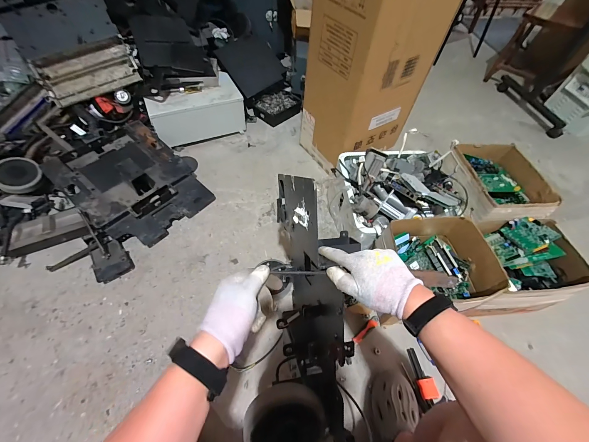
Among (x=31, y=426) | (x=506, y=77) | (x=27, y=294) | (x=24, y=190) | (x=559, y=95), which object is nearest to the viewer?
(x=31, y=426)

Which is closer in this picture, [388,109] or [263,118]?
[388,109]

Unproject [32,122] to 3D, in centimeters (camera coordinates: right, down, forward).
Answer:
(-115.9, -43.5, 116.8)

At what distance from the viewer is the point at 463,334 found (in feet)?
1.039

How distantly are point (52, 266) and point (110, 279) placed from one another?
0.227 m

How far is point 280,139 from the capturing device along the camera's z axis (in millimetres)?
1399

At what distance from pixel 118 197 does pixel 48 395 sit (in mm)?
642

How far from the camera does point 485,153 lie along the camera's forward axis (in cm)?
106.3

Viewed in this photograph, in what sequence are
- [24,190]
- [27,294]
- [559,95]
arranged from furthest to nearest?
[559,95] > [24,190] > [27,294]

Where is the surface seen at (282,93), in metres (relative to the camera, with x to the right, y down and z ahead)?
(-0.068, -0.736, 1.518)

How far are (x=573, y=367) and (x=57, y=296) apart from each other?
1.706 meters

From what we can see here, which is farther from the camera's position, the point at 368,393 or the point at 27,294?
the point at 27,294

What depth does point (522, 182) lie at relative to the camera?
94.5 cm

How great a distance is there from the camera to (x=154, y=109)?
3.888 ft

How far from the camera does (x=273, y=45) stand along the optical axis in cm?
176.9

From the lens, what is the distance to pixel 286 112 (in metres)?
1.480

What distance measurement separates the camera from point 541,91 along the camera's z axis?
1664 millimetres

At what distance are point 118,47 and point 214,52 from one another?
0.487 metres

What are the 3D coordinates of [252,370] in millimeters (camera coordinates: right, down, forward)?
(-125, 445, 786)

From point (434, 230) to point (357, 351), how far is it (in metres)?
0.469

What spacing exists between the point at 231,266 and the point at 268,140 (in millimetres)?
726

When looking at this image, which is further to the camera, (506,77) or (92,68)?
(506,77)

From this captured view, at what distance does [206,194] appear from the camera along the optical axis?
1.138m
